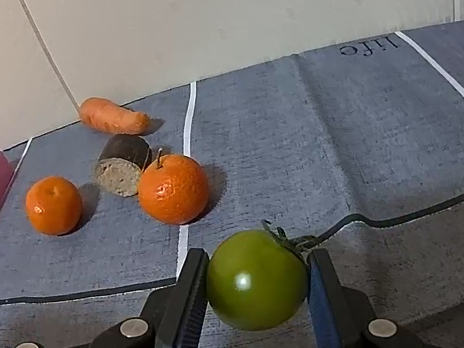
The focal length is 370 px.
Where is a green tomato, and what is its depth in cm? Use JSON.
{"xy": [256, 284], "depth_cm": 10.1}
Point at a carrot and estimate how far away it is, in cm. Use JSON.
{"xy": [101, 114], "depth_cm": 29.6}
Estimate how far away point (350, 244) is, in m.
0.15
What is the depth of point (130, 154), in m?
0.22
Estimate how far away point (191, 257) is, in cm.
11.3
